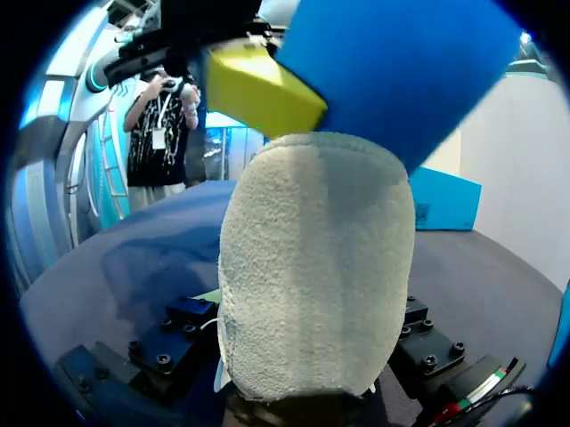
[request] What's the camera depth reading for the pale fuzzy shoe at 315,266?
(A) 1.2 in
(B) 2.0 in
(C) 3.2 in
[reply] (B)
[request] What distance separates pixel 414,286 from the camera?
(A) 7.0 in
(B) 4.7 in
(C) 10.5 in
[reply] (A)
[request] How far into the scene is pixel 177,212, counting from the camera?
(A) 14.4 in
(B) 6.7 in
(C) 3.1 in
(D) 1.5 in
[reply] (A)
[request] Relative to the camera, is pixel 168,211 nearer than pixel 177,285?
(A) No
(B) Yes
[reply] (A)
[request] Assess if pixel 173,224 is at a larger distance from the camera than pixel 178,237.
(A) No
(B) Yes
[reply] (B)
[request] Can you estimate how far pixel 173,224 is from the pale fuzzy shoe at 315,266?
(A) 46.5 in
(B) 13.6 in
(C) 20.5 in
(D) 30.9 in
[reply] (B)
